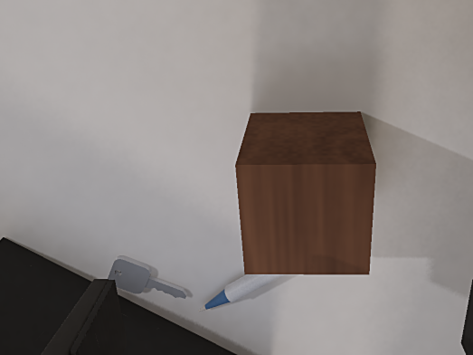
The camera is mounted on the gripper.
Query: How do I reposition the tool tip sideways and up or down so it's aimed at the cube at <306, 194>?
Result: 0 centimetres right and 1 centimetre up
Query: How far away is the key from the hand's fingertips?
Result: 14 centimetres
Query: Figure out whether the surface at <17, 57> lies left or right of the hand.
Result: left
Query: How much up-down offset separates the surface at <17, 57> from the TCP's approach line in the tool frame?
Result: 5 centimetres up
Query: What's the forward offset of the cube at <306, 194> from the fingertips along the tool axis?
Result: 4 centimetres
